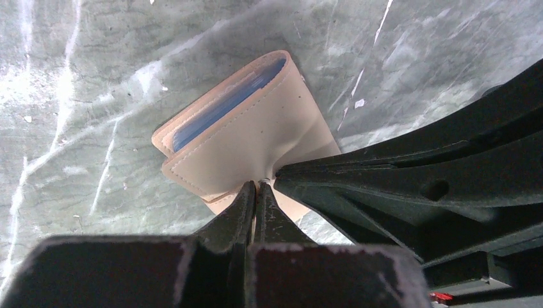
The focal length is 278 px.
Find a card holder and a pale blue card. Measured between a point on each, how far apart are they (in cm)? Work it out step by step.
Card holder: at (255, 128), depth ≈ 12.8 cm
Pale blue card: at (228, 104), depth ≈ 12.5 cm
Gap in the image plane ≈ 1.7 cm
Depth gap = 12.8 − 12.5 = 0.3 cm
Total distance = √(gap in the image plane² + depth gap²) = √(1.7² + 0.3²) = 1.7 cm
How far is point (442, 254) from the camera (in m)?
0.112
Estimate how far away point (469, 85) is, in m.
0.206
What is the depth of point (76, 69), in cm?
10.3
